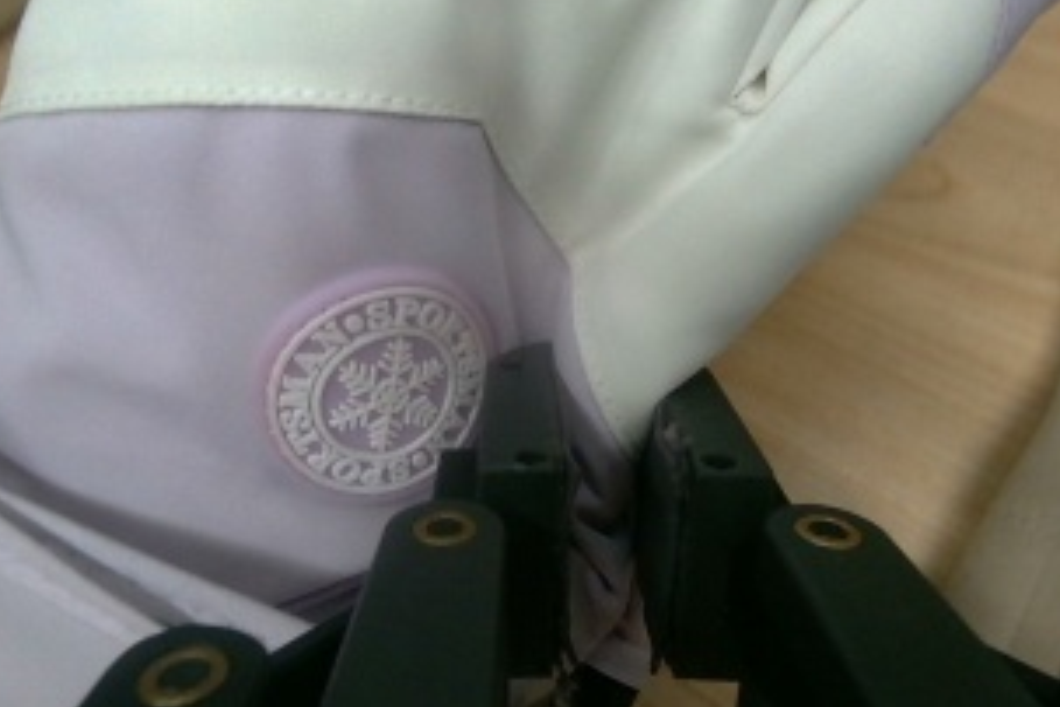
For this image, determine the depth of the glove at [355, 173]. In cm, please. The depth is 7.9cm.
What's the range from the camera to the round stitched badge at [379, 365]? In cm, please. About 8.6cm from the camera.
I'd like to know the width of the round stitched badge at [379, 365]. In cm, please. Maybe 2.4cm.
